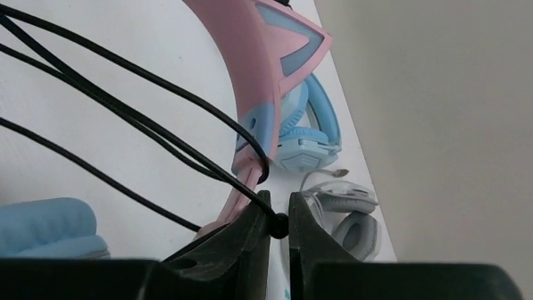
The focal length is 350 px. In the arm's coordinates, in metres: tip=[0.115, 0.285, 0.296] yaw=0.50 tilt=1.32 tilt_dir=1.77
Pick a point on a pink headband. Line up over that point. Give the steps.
Pink headband: pixel (270, 46)
Spot straight below the gripper: (56, 233)
Offset right in the image ≈ -0.019 m (as if seen from straight overhead; perspective puts the point's pixel right of the landing spot)
Offset up in the image ≈ 0.059 m
Image right, in the arm's axes = (cos(yaw), sin(yaw)) = (cos(0.50), sin(0.50)) = (0.878, 0.479)
Image up, in the arm's axes = (-sin(yaw), cos(yaw)) = (-0.479, 0.878)
Move = offset right × image right + offset up × image up = -0.019 × (0.878, 0.479) + 0.059 × (-0.479, 0.878) = (-0.045, 0.043) m
Goal = tip + move = (0.115, 0.285) + (-0.045, 0.043) = (0.070, 0.328) m
Distance to move = √((-0.045)² + 0.043²) = 0.062 m
Lined up already (within 0.02 m)? 0.062 ≥ 0.02, so no
